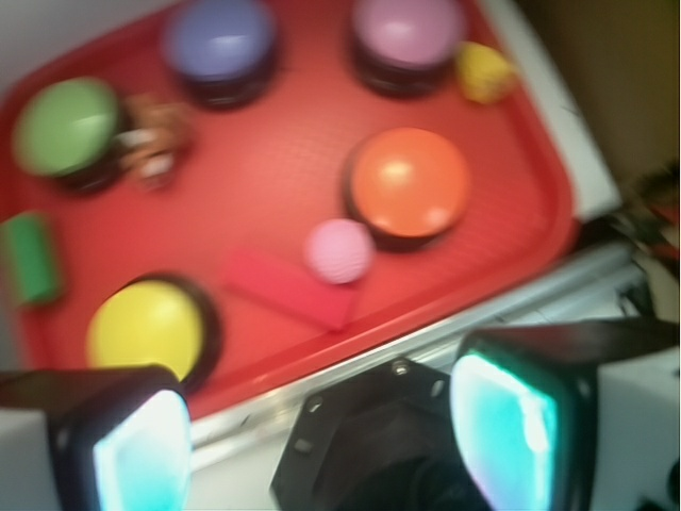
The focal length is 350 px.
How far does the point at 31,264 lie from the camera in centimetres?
23.8

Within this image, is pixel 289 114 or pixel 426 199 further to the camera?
pixel 289 114

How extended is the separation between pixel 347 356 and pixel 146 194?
191 millimetres

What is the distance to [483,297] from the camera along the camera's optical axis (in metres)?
0.238

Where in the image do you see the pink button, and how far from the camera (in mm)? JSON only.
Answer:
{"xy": [408, 30], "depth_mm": 236}

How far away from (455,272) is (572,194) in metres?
0.104

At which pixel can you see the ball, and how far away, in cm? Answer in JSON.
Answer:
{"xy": [338, 250], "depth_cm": 22.6}

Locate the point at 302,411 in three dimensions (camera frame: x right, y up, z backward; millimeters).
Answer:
(-13, -97, -224)

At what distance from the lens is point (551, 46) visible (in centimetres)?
27.0

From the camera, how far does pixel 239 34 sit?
0.240m

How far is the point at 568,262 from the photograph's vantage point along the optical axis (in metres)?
0.245

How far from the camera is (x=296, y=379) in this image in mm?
236

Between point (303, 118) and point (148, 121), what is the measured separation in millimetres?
112

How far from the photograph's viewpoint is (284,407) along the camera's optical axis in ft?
0.779

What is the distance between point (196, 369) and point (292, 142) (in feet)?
0.580

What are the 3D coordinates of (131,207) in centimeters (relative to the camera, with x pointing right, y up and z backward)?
(-14.6, 4.1, -26.1)

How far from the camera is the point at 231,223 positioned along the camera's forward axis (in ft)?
0.851
